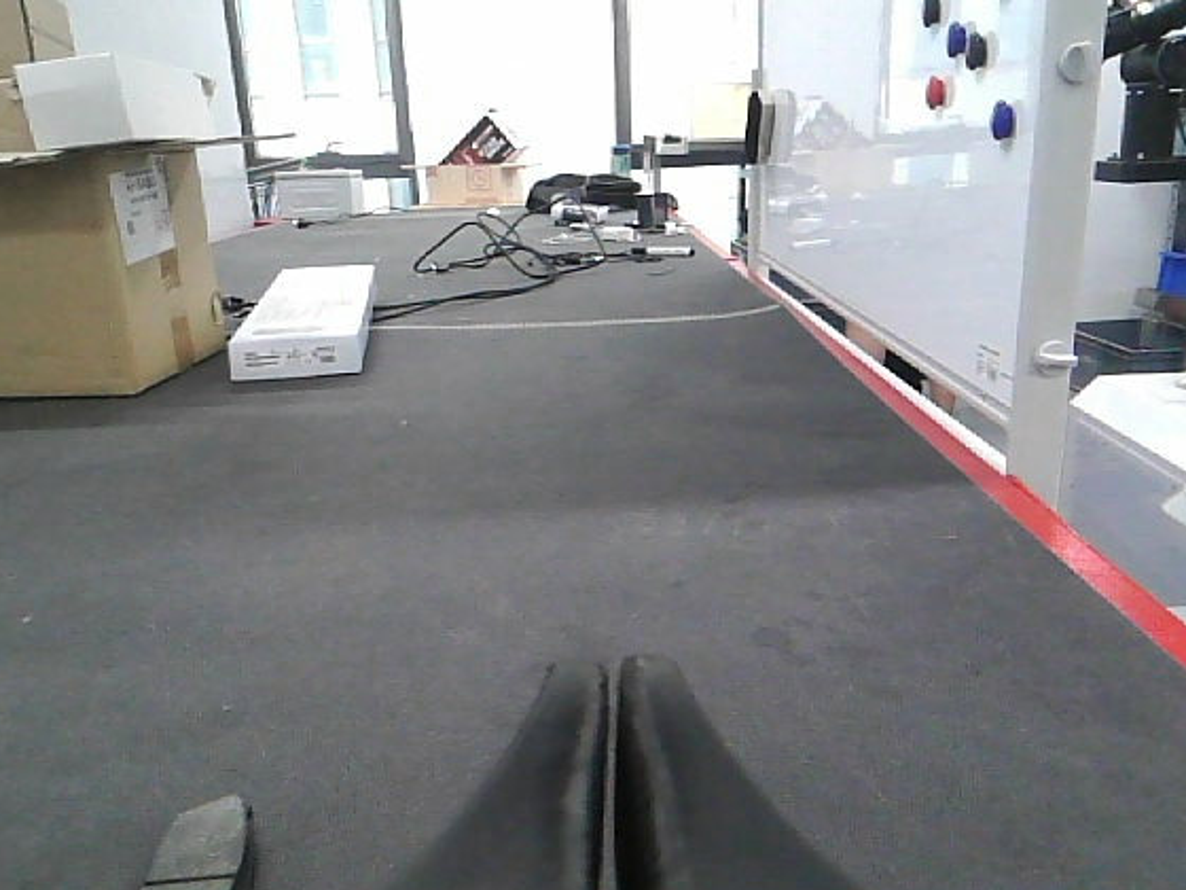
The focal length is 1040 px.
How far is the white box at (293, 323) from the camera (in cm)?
117.1
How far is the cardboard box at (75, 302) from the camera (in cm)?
104.4
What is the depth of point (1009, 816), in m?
0.41
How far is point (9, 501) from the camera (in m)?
0.81
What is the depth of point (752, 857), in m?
0.08
